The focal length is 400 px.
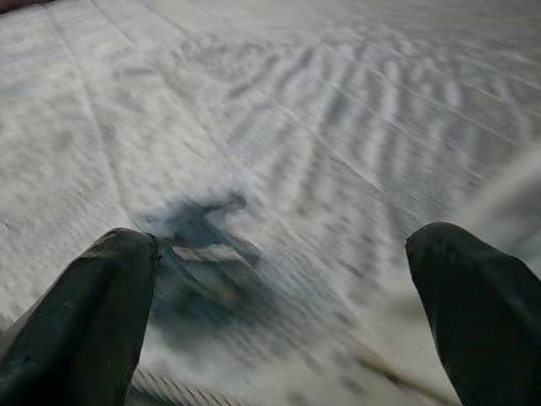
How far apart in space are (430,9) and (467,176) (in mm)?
746

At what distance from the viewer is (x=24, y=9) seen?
2.503 feet

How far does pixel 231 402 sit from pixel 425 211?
0.679 feet

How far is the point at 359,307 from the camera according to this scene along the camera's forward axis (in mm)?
233

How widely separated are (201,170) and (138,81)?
225 mm

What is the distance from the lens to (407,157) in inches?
15.00

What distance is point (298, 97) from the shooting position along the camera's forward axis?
0.48m

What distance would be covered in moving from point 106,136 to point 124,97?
96 mm

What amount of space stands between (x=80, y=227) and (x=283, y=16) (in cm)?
67.4

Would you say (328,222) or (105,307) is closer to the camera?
(105,307)

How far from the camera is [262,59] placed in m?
0.59

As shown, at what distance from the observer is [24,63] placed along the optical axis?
1.745 ft

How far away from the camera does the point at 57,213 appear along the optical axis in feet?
0.94

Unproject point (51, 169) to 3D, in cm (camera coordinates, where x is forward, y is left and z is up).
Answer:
(33.1, 18.2, 2.8)

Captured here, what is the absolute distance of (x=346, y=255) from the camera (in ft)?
0.88

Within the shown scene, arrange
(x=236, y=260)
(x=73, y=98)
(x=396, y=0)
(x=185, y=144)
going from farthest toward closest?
(x=396, y=0)
(x=73, y=98)
(x=185, y=144)
(x=236, y=260)

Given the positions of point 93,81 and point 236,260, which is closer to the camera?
point 236,260

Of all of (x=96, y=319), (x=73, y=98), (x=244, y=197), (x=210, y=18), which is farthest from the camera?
(x=210, y=18)

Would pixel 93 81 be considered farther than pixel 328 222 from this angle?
Yes

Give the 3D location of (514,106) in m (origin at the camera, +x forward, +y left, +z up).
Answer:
(0.500, -0.297, 0.117)

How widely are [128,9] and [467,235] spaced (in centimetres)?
87.3

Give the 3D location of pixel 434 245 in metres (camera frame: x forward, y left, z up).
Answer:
(0.090, -0.037, -0.009)

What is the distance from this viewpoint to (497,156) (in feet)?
1.29
